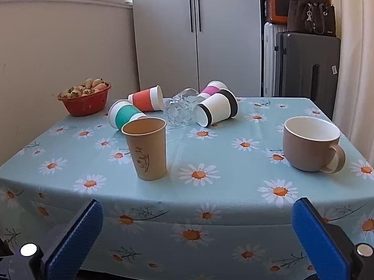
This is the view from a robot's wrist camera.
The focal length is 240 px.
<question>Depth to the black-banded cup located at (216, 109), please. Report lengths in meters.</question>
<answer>0.542 m.</answer>
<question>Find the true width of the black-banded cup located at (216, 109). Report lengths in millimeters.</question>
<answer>66 mm.</answer>
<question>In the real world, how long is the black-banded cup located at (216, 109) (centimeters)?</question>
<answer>11.0 cm.</answer>
